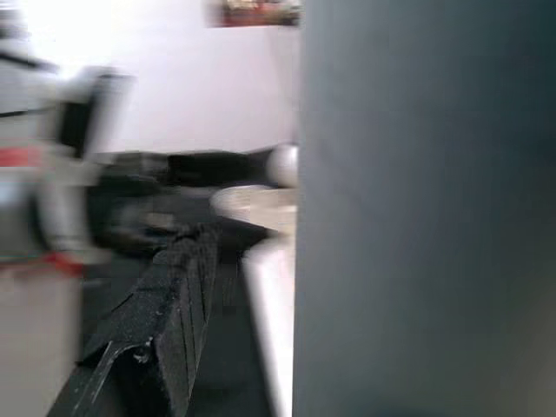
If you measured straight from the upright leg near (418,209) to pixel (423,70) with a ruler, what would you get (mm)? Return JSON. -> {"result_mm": 44}
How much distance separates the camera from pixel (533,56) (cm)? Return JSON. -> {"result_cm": 7.4}
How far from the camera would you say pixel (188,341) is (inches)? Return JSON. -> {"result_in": 3.0}
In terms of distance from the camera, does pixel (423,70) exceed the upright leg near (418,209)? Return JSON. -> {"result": true}
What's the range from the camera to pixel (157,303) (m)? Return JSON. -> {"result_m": 0.070}
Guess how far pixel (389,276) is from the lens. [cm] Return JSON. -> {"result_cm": 6.9}
